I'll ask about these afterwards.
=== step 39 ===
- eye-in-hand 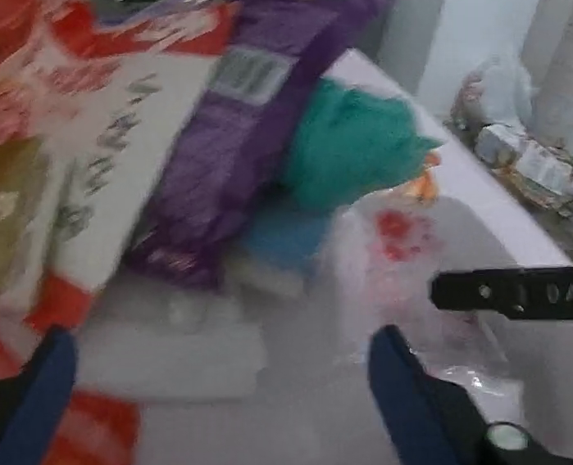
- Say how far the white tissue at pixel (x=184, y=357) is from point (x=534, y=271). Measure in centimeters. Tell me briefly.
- Approximately 14.0 centimeters.
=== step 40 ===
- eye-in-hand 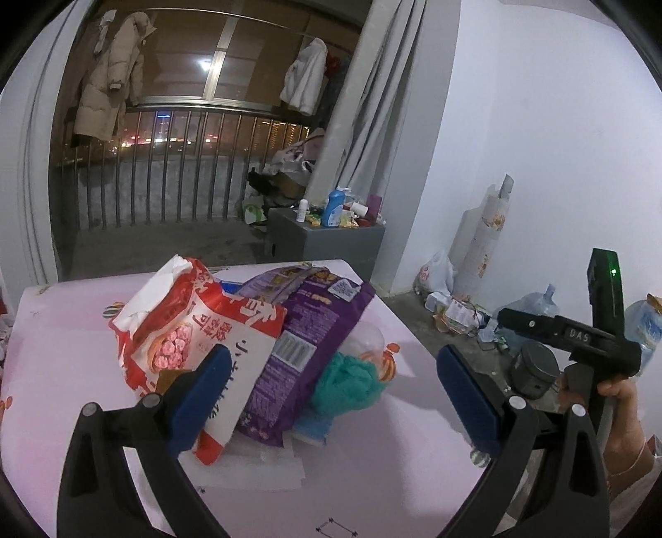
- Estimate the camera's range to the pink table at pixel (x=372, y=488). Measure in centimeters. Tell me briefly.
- 18.1 centimeters or so.
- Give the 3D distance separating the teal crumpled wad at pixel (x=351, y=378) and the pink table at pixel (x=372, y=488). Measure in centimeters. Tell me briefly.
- Approximately 12.7 centimeters.
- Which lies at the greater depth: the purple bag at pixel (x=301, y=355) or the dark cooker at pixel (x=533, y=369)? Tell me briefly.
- That's the dark cooker.
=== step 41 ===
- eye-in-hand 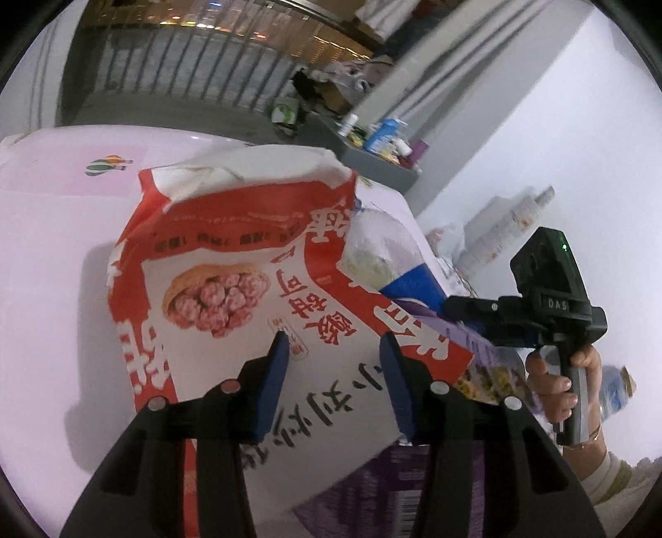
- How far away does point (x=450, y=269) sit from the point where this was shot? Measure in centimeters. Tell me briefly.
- 139.9 centimeters or so.
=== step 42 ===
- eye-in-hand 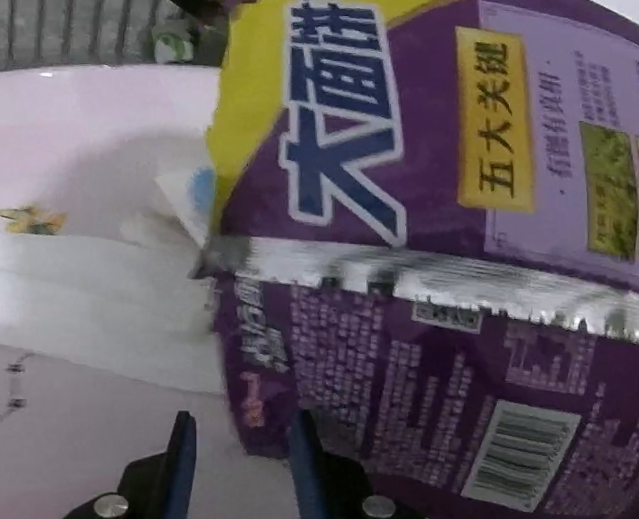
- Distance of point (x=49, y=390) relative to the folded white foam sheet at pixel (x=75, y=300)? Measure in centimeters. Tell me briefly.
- Roughly 4.7 centimeters in a straight line.
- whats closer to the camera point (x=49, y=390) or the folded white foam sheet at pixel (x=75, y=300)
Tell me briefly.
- Point (x=49, y=390) sits closer.
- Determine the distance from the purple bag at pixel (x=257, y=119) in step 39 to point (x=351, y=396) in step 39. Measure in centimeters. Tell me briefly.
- Estimated: 12.5 centimeters.
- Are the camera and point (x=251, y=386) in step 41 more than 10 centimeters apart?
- no
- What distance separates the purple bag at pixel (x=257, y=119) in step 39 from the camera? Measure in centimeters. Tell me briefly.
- Roughly 19.4 centimeters from the viewpoint.
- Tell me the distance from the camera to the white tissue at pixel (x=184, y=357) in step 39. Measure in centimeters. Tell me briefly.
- 19.7 centimeters from the camera.
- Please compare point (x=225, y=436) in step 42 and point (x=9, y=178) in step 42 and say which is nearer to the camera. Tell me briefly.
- Point (x=225, y=436) in step 42, by the look of it.
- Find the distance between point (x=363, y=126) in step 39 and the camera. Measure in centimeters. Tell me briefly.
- Approximately 19.1 centimeters.
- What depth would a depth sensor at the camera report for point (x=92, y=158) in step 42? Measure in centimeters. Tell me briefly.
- Depth: 25.3 centimeters.
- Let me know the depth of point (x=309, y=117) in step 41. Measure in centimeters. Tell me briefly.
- Roughly 98.9 centimeters from the viewpoint.
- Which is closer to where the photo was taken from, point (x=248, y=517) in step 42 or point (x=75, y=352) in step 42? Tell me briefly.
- Point (x=248, y=517) in step 42, it seems.
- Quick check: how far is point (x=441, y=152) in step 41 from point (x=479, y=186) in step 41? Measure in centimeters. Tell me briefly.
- Roughly 31.7 centimeters.
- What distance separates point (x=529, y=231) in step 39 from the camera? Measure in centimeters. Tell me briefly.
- 35.2 centimeters, roughly.
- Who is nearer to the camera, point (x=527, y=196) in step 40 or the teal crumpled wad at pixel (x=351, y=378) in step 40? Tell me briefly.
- Closer: the teal crumpled wad at pixel (x=351, y=378) in step 40
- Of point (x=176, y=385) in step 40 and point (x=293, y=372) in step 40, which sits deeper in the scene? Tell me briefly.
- Point (x=293, y=372) in step 40 is farther.
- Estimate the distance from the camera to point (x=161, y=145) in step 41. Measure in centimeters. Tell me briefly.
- It's 22.8 centimeters away.
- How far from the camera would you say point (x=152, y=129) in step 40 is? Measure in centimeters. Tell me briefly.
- 141.2 centimeters or so.
